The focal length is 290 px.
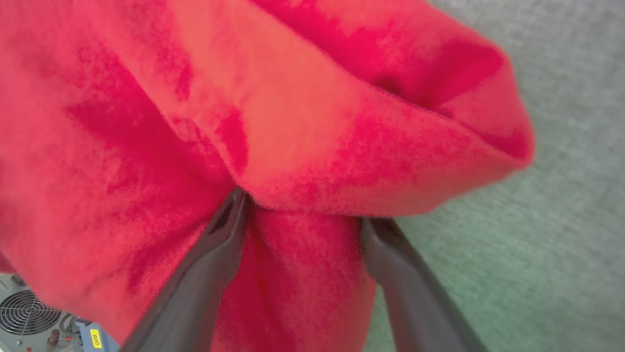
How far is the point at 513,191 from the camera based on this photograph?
7.1 centimetres

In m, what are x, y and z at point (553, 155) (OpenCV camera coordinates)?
(0.053, -0.005, 0.065)

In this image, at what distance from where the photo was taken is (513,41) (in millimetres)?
63

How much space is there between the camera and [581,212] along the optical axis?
6.6 cm

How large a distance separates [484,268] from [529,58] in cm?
5.2

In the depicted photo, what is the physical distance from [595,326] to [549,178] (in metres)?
0.042

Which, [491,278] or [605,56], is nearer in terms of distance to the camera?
[605,56]

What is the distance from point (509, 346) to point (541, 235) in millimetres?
34

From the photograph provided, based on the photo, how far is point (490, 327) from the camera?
0.080 meters

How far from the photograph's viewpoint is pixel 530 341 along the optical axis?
0.256 ft

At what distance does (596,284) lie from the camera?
2.73 inches

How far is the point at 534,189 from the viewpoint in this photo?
0.225 feet

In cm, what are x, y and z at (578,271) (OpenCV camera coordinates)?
(6.4, 2.3, 7.0)

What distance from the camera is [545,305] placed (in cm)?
7.4
